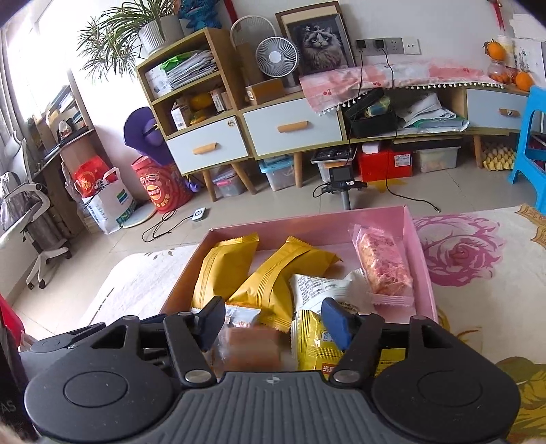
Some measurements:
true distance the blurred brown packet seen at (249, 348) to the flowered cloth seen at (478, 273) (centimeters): 24.1
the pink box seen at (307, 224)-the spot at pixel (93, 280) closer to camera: pink box seen at (307, 224)
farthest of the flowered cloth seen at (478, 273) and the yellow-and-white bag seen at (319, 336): flowered cloth
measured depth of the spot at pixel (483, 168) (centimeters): 84.5
